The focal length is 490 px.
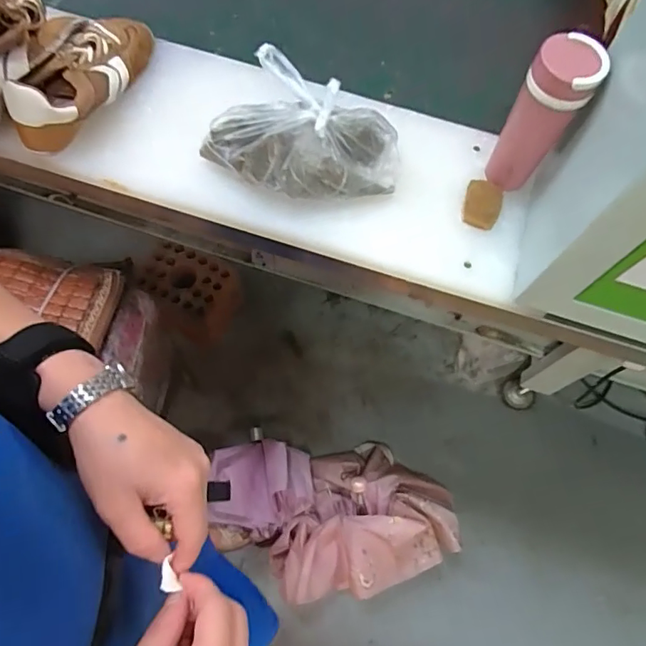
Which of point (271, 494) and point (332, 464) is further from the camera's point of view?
point (332, 464)

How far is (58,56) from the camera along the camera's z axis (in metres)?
0.60

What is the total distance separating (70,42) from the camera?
632 millimetres

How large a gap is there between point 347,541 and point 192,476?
0.84 m

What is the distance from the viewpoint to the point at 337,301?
1.42 metres

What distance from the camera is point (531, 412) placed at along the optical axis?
53.93 inches

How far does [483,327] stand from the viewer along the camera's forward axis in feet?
3.89

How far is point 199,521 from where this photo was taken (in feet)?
0.96

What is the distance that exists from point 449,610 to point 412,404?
49.7cm

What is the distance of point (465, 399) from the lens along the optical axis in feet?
4.32

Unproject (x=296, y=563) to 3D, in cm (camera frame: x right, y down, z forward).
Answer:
(-5.9, 53.1, 105.6)

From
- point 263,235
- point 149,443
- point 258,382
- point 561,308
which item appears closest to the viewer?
point 149,443

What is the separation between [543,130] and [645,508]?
1.20 metres

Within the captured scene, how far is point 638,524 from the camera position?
129.1cm

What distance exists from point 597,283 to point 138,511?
1.563 ft

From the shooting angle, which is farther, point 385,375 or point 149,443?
point 385,375

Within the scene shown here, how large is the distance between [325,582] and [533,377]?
67.7cm

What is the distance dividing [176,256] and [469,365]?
0.82 metres

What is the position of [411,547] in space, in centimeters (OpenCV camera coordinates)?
(19.3, 49.5, 105.7)

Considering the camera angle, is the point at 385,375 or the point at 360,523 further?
the point at 385,375

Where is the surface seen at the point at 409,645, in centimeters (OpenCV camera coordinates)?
(19.7, 73.4, 107.8)

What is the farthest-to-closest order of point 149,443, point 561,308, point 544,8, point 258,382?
point 258,382 > point 544,8 > point 561,308 > point 149,443

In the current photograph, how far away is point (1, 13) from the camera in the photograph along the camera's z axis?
565mm
